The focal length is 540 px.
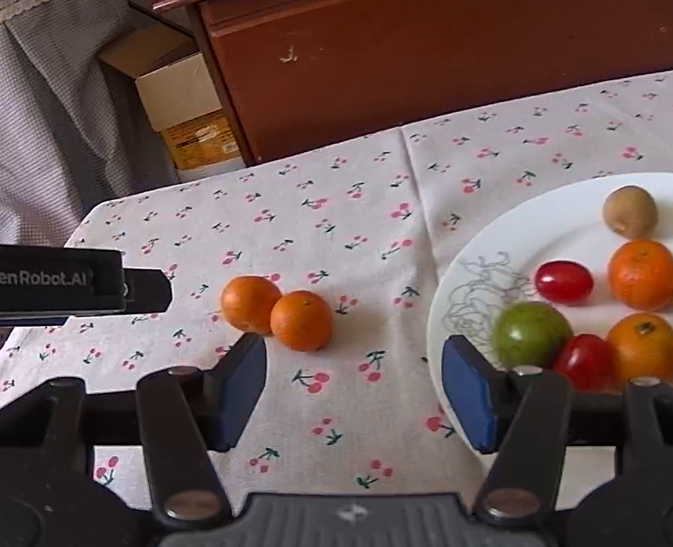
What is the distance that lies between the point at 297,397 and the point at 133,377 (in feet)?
0.326

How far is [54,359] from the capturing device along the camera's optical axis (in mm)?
305

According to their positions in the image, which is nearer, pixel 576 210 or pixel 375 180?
pixel 576 210

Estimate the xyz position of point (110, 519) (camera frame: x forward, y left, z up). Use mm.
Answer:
(54, 26, -29)

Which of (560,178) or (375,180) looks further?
(375,180)

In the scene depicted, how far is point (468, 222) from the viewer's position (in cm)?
29.8

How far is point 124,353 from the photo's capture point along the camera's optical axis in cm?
29.5

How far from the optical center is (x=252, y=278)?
26.7 cm

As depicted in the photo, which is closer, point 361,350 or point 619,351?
point 619,351

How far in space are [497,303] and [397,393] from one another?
0.059 meters

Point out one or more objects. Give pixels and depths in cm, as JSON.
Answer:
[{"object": "brown wooden cabinet", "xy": [460, 20], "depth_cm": 37.6}, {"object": "cherry-print tablecloth", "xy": [329, 209], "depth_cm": 35.3}]

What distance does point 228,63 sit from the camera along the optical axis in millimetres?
420

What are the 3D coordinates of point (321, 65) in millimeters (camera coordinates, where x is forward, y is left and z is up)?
(412, 12, 166)

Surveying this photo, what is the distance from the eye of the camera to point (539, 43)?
1.245ft

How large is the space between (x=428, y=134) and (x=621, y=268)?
0.210m

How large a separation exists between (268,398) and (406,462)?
75 millimetres

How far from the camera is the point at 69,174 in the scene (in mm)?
537

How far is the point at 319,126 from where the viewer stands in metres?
0.445
